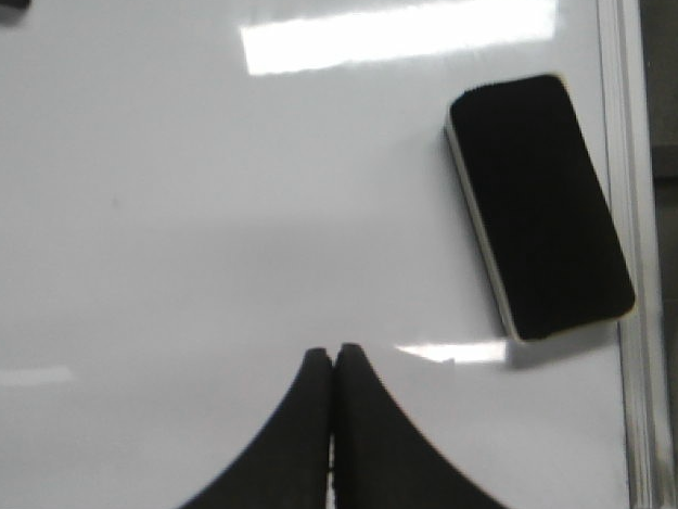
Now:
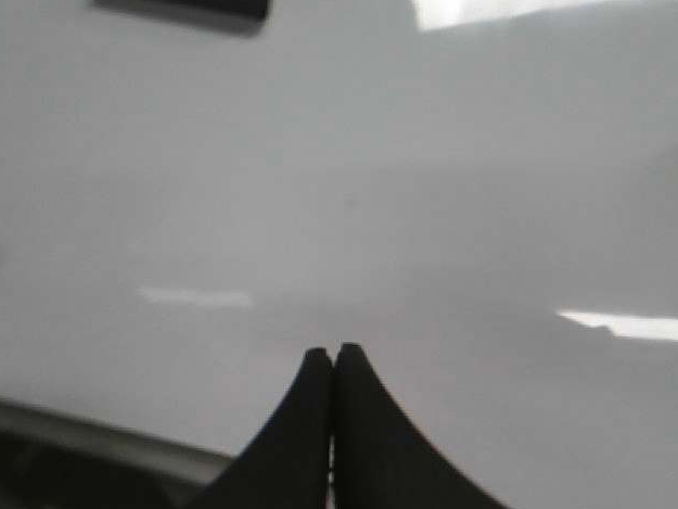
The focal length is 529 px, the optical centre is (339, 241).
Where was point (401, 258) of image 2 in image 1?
[170, 256]
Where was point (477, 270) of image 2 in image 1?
[243, 261]
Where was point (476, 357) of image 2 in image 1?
[246, 344]
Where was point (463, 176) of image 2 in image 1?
[225, 173]
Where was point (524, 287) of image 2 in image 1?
[285, 272]
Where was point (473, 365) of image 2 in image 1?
[244, 352]
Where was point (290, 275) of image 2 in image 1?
[50, 285]
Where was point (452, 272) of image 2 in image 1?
[220, 265]
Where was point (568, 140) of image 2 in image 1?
[314, 138]
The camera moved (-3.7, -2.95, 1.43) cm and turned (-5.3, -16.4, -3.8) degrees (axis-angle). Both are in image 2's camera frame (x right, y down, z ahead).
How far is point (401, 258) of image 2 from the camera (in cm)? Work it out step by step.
Match in image 1: (170, 256)
Lens distortion: small
With the camera's turn undone = (170, 256) rotated by (5.3, 16.4, 3.8) degrees = (328, 201)
Shift in x = 328 - 401 = -73 px
Pixels from centre = 328 - 339 = -11 px
Depth = (focal length × move right - pixels from centre × move ahead) / shift = (529 × (-3.7) - (-11) × 1.43) / (-73) = (-1957.3 - (-15.73)) / (-73) = -1941.57 / (-73) = 26.6 cm
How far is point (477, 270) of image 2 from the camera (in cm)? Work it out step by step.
Match in image 1: (243, 261)
Lens distortion: small
With the camera's turn undone = (243, 261) rotated by (5.3, 16.4, 3.8) degrees = (396, 210)
Shift in x = 396 - 477 = -81 px
Pixels from centre = 396 - 339 = 57 px
Depth = (focal length × move right - pixels from centre × move ahead) / shift = (529 × (-3.7) - 57 × 1.43) / (-81) = (-1957.3 - 81.51) / (-81) = -2038.81 / (-81) = 25.2 cm
